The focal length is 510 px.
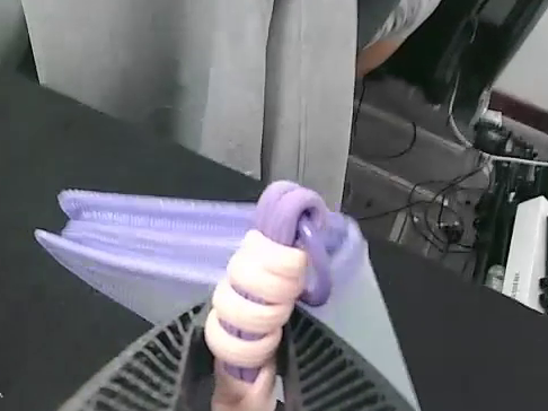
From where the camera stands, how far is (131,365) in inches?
3.88

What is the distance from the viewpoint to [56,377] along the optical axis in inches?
11.93

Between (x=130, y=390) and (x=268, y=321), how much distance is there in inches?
1.17

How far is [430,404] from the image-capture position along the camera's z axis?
0.33 m

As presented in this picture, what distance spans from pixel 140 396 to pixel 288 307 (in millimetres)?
34

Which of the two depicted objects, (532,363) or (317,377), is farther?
(532,363)

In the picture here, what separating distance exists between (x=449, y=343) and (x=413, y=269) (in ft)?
0.20

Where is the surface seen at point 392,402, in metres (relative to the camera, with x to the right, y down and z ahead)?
(0.021, 0.035, 0.089)

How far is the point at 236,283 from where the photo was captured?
0.11 meters

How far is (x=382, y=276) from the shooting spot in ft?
1.22

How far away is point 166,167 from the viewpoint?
1.295 ft

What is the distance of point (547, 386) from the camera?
34.6 cm

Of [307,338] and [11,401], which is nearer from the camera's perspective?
[307,338]

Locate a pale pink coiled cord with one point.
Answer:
[247,298]

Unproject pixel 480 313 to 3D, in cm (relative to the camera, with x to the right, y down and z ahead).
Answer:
(15.3, 8.0, 36.9)

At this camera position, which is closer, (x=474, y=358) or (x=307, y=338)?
(x=307, y=338)

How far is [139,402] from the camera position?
0.09m

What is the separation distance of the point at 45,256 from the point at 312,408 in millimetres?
299
